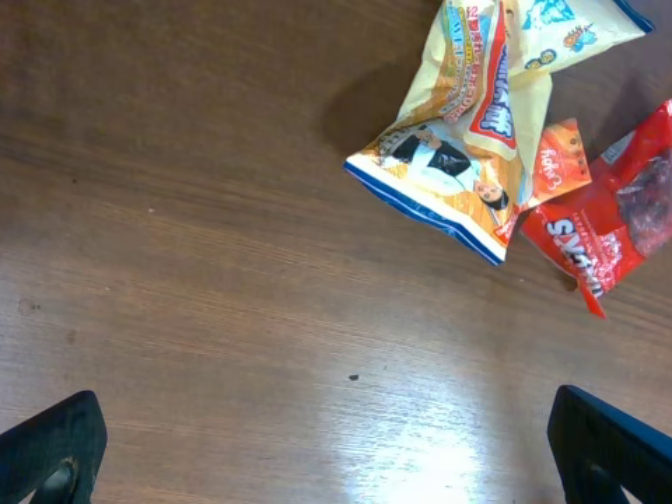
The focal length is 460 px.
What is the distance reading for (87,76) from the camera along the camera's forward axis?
0.291 metres

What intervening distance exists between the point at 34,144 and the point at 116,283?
10.5 cm

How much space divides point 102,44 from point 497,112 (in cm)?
25.5

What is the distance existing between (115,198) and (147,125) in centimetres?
5.4

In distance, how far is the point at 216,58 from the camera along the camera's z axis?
0.306 meters

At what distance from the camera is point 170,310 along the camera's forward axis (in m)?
0.332

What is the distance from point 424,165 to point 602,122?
0.637 ft

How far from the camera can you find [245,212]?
330mm

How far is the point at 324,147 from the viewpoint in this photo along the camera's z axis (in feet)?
1.095

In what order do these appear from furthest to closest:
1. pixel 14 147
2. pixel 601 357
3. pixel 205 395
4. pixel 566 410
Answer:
pixel 601 357, pixel 205 395, pixel 14 147, pixel 566 410

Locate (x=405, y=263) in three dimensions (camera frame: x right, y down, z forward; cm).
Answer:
(5.6, 1.0, 36.6)

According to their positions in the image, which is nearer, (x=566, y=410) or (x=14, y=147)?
(x=566, y=410)

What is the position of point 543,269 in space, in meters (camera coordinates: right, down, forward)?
(0.181, 0.015, 0.396)

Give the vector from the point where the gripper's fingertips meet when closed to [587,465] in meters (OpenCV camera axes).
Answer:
(0.048, 0.005, -0.012)

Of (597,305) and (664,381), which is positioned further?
(664,381)

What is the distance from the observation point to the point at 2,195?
0.293 meters

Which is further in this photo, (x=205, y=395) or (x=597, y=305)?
(x=597, y=305)

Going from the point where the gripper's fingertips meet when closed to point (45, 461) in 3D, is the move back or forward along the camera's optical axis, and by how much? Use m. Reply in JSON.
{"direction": "back", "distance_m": 0.019}

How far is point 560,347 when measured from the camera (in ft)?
1.369

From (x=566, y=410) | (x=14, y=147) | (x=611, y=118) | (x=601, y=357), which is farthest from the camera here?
(x=601, y=357)

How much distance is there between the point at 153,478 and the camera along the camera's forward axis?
0.355 m

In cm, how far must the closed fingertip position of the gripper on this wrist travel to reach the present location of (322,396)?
29.1

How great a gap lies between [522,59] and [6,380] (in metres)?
0.419

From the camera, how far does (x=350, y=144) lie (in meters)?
0.338

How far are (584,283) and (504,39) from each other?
209 mm

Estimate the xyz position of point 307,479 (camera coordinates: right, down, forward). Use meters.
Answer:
(-0.025, 0.195, 0.387)

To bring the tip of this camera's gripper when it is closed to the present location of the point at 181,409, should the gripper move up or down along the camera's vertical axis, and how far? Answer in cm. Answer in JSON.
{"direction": "down", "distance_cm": 8.8}
